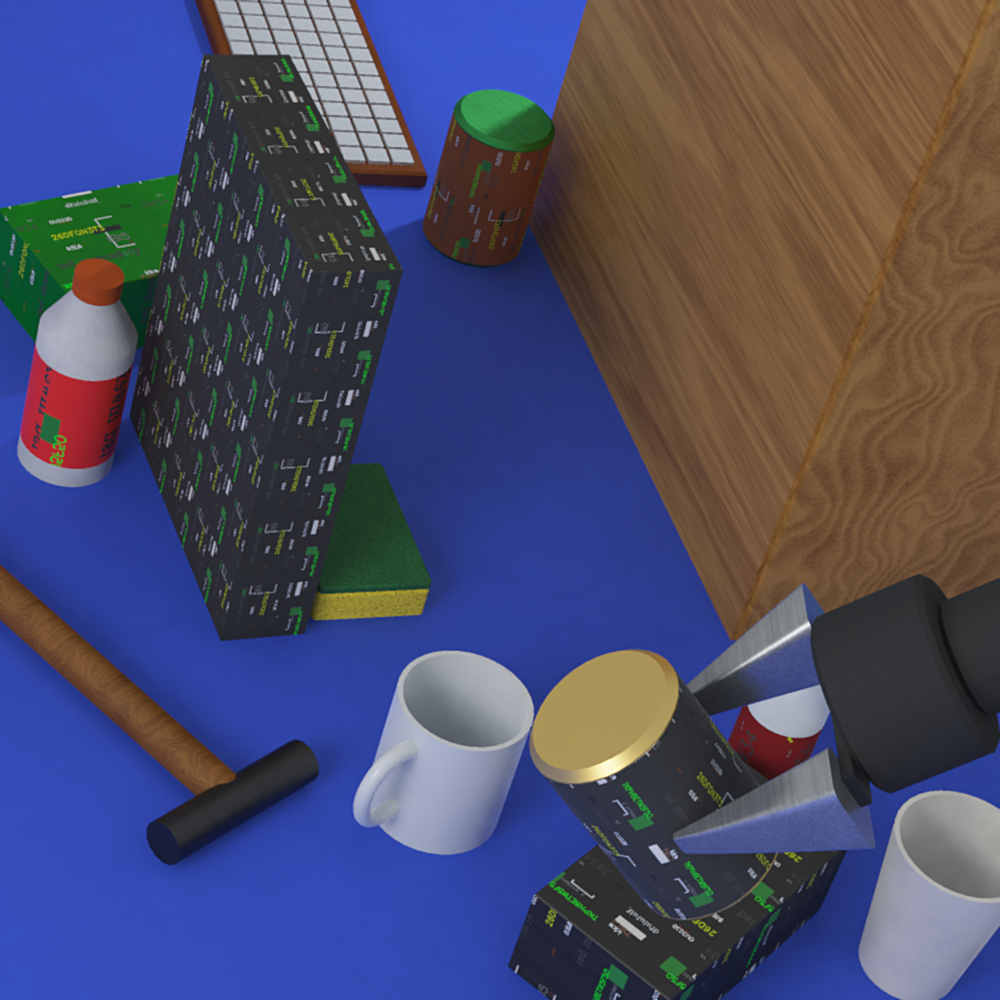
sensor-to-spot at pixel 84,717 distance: 170cm
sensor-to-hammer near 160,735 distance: 167cm
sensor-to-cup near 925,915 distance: 163cm
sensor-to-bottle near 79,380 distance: 179cm
